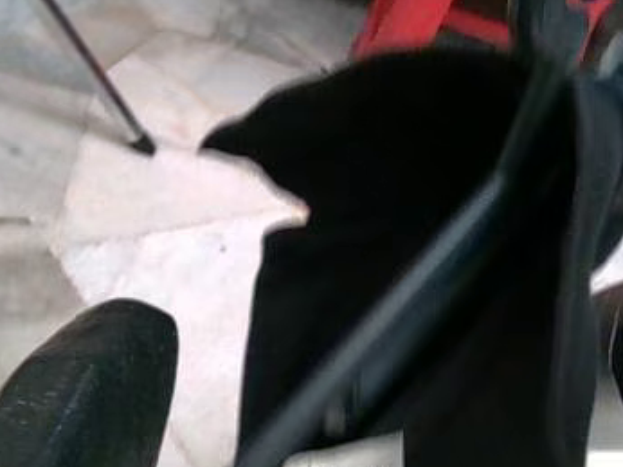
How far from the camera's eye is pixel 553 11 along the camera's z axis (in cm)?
14.4

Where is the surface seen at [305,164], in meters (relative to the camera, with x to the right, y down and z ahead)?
(-0.002, -0.017, 0.188)

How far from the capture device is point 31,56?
3.463 feet

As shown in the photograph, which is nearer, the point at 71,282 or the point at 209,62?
the point at 71,282

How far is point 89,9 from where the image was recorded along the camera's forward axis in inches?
44.64

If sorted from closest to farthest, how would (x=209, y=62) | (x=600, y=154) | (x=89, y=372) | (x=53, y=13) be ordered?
(x=89, y=372), (x=600, y=154), (x=53, y=13), (x=209, y=62)

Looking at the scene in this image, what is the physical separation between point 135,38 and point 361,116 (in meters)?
1.023

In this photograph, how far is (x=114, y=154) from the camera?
0.994 meters

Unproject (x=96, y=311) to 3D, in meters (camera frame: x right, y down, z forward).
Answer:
(-0.027, 0.010, 0.092)

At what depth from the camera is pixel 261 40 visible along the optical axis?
1.185 m

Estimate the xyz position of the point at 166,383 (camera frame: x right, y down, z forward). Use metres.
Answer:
(-0.020, 0.021, 0.099)

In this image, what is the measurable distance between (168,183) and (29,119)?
0.664ft

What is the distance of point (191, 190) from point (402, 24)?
1.137 feet

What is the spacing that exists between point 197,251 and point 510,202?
819mm

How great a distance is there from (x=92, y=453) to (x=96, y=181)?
36.89 inches

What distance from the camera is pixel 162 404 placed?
0.097 metres

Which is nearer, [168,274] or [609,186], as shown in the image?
[609,186]

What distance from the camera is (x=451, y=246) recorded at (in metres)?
0.140

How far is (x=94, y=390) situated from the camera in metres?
0.071

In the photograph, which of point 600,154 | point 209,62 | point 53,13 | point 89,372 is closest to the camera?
point 89,372

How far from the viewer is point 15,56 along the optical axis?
105.1 cm

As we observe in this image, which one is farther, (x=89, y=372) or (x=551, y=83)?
(x=551, y=83)

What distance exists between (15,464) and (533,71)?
113mm
